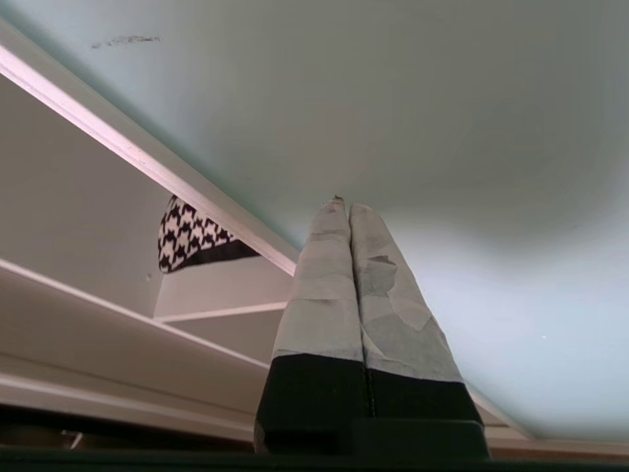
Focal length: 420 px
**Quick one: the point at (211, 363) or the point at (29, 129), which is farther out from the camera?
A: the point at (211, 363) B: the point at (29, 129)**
A

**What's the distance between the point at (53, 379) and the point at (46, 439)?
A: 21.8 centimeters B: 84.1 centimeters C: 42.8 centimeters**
A

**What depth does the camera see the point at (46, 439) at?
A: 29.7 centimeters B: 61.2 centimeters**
B

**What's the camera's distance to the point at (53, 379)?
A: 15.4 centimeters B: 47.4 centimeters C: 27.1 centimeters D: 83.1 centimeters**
B

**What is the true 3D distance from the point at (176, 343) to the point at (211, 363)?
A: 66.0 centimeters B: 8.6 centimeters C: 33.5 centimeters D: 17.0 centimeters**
B

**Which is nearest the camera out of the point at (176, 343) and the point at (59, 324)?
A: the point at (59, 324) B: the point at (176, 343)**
A

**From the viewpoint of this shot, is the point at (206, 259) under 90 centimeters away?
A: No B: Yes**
B

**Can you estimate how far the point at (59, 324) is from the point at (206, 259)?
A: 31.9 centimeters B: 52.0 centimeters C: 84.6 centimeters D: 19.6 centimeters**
D

